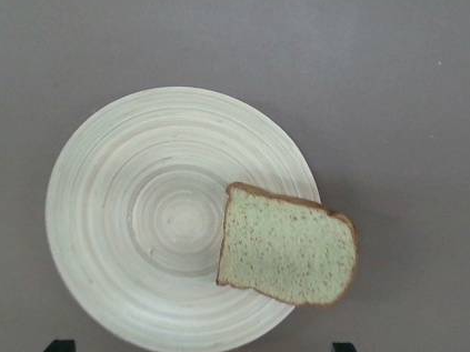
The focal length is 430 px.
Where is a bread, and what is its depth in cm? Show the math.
Position in the image: (289, 249)
Edge pixels: (223, 232), (353, 266)
Apparent span = sqrt((353 - 223)^2 + (266 - 232)^2) = 134 px
Physical span: about 13.8 cm
Depth = focal length * physical span / apparent span = 430 * 13.8 / 134 = 44.3 cm
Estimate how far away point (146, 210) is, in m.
0.486
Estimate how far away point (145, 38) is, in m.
0.458
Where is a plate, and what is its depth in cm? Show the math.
Position in the image: (141, 177)
Edge pixels: (146, 348), (207, 90)
Apparent span = sqrt((207 - 146)^2 + (348 - 90)^2) = 265 px
Physical span: about 30.1 cm
Depth = focal length * physical span / apparent span = 430 * 30.1 / 265 = 48.8 cm
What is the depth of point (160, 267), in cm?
49.8
